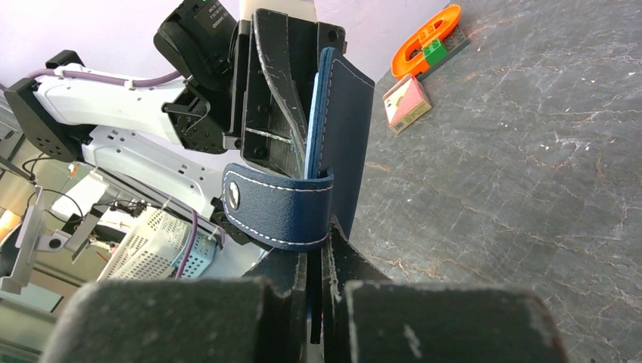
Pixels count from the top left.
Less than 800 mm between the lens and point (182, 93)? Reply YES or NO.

YES

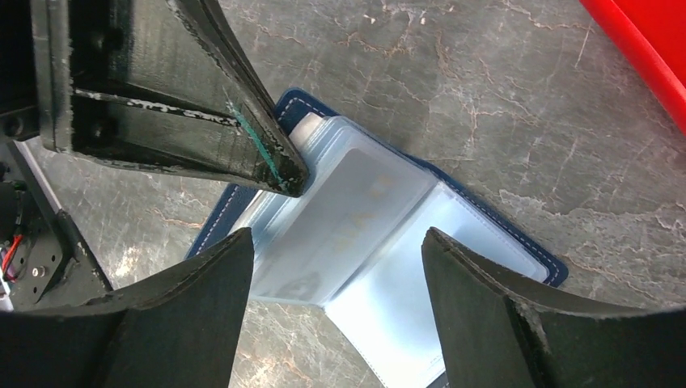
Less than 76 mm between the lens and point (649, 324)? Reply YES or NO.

YES

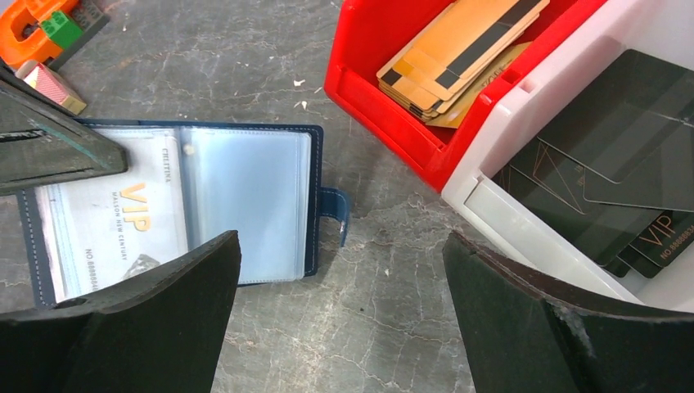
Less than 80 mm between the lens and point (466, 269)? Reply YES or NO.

NO

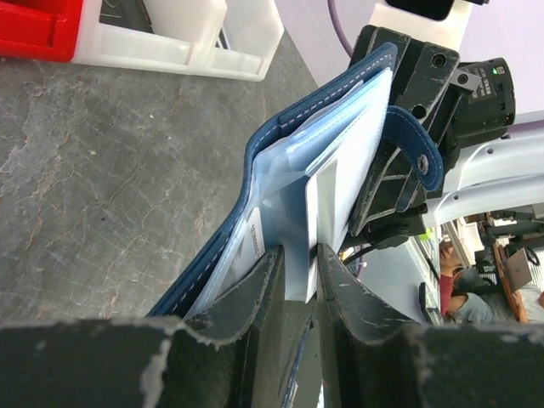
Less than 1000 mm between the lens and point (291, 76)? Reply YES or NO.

YES

